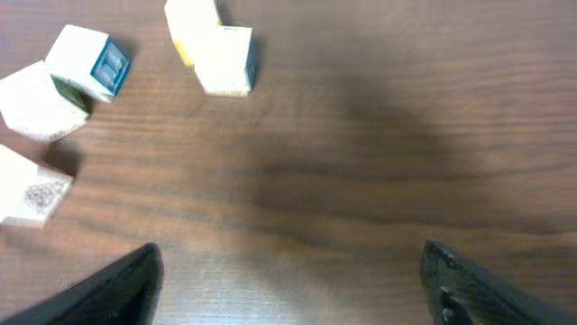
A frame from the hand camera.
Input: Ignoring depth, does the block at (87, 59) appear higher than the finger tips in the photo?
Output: Yes.
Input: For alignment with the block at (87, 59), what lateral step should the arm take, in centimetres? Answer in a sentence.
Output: Centering the tool tip on the block at (87, 59) calls for a sideways translation of 12.3 cm left.
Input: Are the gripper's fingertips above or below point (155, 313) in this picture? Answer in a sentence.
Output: The gripper's fingertips appear above point (155, 313) in the picture.
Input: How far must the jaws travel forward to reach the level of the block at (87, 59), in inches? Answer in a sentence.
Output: Looking down the gripper's axis, the fingertips are behind the block at (87, 59) by 4.6 in.
